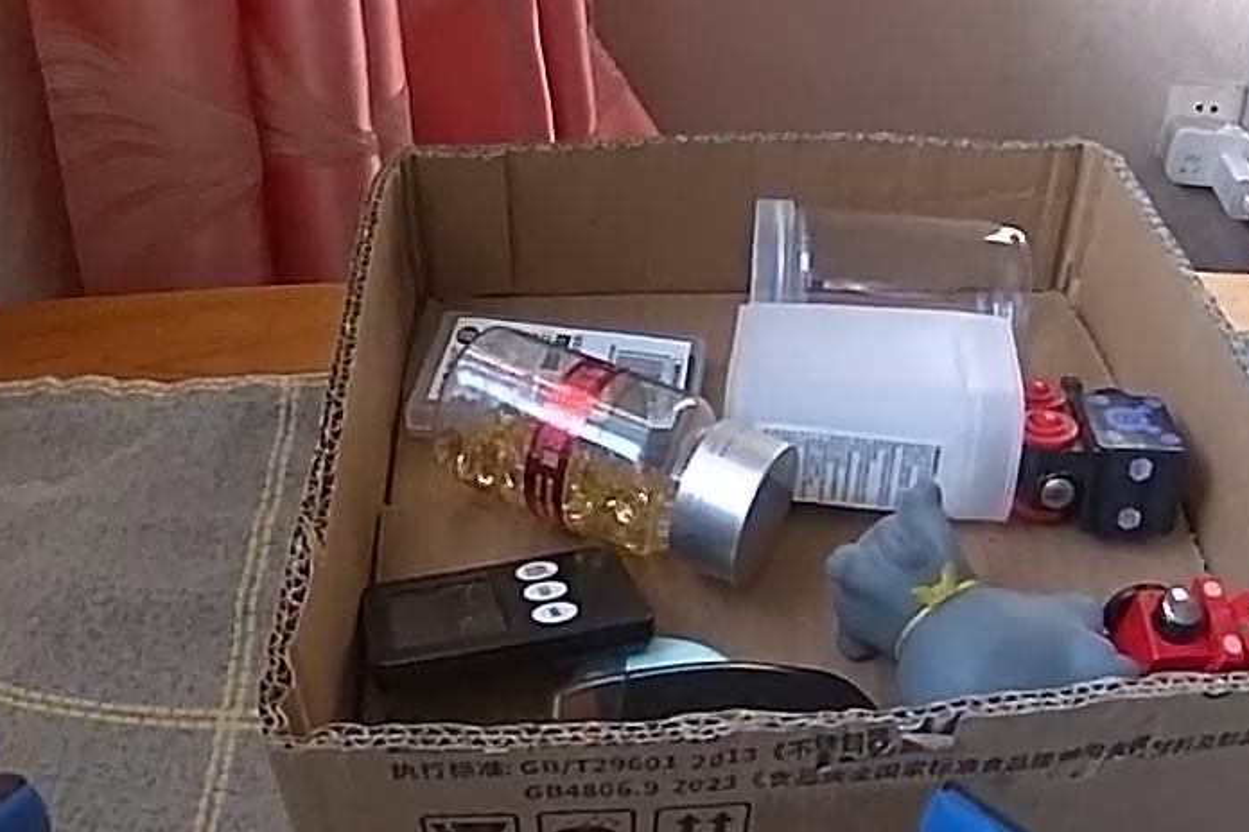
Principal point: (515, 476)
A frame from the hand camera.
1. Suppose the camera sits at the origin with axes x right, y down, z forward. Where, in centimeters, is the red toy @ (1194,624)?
(16.1, 3.5, 27.2)
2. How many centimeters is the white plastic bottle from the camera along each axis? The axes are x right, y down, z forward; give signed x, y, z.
(11.1, -2.0, 35.0)
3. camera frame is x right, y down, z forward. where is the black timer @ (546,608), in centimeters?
(1.5, 3.3, 32.3)
